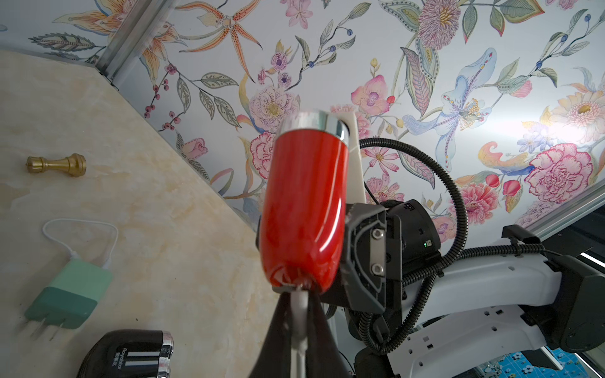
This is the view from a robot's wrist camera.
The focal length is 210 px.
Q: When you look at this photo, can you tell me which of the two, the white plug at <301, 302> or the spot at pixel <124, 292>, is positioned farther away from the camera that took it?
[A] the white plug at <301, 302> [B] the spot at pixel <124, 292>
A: B
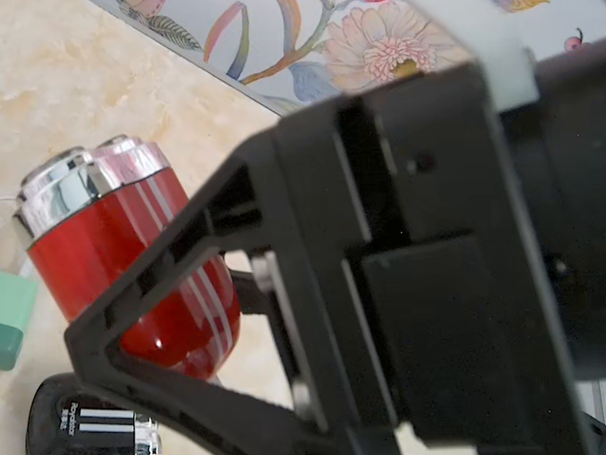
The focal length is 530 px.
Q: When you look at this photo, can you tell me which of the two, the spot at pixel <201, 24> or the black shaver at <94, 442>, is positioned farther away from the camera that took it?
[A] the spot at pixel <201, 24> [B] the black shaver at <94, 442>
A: A
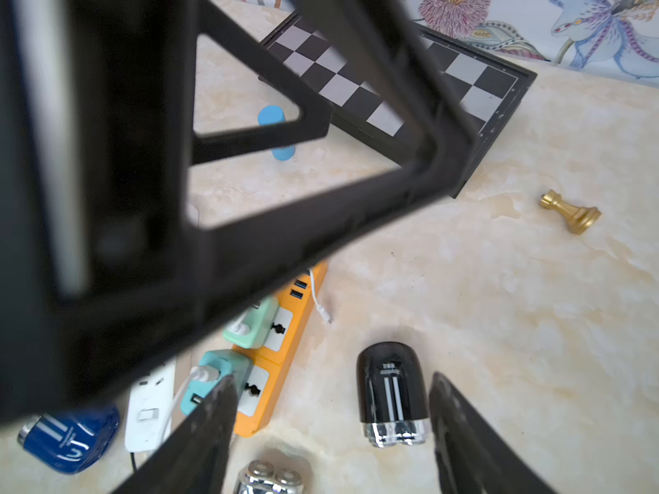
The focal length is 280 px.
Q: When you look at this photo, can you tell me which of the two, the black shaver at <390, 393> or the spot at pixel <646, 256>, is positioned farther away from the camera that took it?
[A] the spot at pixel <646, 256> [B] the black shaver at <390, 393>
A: A
